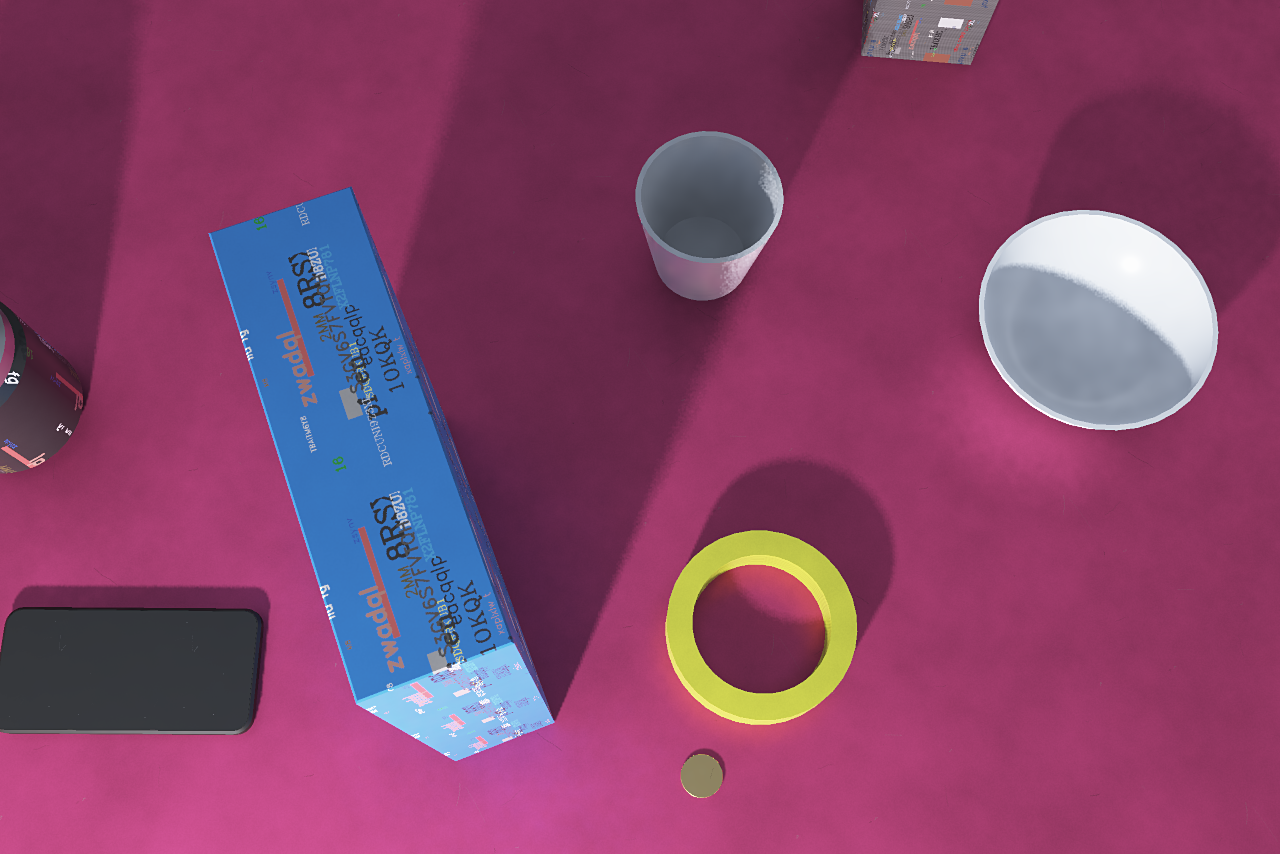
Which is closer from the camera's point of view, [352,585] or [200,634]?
[352,585]

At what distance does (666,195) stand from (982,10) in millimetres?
227

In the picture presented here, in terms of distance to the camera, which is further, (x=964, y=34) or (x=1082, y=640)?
(x=964, y=34)

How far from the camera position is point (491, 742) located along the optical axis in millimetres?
685

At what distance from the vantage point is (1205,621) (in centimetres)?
73.2

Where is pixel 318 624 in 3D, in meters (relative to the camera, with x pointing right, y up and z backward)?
(-0.180, -0.111, -0.725)

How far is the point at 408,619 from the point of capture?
1.476 ft

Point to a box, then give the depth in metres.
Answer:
(377, 481), 0.466 metres

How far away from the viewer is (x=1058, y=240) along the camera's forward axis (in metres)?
0.778

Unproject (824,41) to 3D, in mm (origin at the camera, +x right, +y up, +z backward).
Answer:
(121, 253, -851)

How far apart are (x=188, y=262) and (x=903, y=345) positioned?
44.0 centimetres

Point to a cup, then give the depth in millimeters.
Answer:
[707,211], 799 millimeters

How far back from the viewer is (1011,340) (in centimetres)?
77.7

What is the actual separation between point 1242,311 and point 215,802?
663 millimetres

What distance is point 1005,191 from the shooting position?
0.817 m

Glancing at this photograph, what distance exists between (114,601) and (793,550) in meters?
0.382

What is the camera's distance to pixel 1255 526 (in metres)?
0.750

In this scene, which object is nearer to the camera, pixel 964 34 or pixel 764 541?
pixel 764 541

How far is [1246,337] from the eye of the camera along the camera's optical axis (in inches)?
31.00
